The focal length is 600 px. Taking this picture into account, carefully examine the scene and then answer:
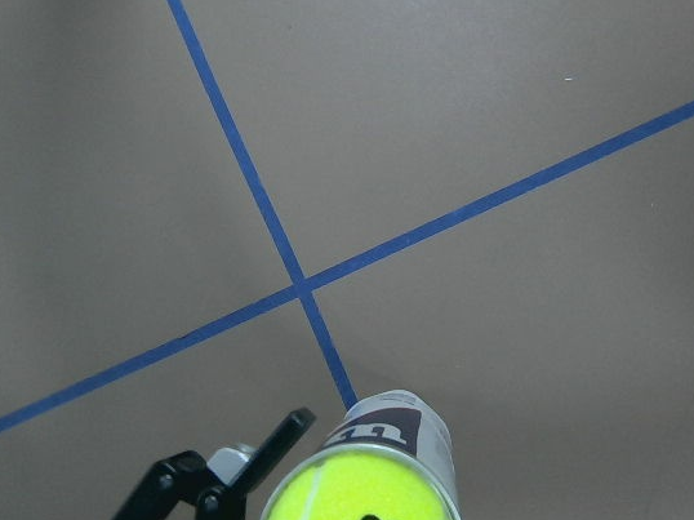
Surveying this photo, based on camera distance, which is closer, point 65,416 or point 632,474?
point 632,474

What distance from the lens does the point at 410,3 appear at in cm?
44.4

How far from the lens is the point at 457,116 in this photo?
0.435m

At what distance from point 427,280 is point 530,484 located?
15.7cm

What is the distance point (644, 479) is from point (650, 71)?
28.7 cm

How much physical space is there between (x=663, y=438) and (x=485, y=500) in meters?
0.129

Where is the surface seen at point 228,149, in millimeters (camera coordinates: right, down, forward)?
(-90, -85, 453)

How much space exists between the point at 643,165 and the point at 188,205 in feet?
1.096

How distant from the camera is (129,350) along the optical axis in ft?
1.482

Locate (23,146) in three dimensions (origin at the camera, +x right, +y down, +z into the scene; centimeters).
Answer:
(-25.4, -9.0, 47.2)

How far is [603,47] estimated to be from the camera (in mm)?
426

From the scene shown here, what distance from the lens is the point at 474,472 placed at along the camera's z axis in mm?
417

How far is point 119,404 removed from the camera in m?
0.450

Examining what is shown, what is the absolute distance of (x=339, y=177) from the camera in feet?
1.450

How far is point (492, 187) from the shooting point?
429 millimetres

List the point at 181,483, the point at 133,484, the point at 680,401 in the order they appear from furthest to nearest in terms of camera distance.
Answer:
the point at 133,484
the point at 680,401
the point at 181,483

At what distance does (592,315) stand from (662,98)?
6.46 inches

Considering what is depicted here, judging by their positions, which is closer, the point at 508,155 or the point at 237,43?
the point at 508,155

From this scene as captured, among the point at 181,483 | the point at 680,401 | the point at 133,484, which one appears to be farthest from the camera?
the point at 133,484

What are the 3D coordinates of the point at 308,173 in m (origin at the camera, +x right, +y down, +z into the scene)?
(-0.028, -0.065, 0.445)

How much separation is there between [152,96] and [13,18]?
0.137m

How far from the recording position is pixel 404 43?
1.453 feet
